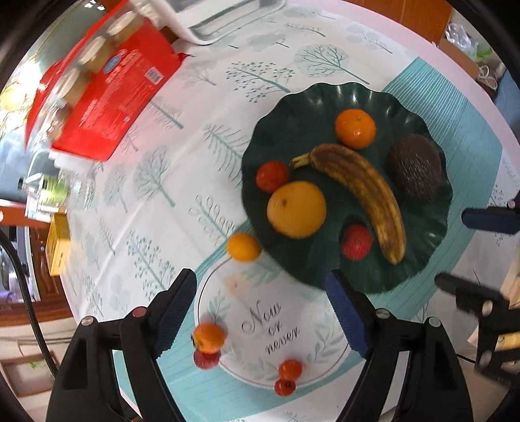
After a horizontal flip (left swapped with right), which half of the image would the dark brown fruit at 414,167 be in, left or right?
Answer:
left
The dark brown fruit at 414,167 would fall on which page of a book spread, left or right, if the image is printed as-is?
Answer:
right
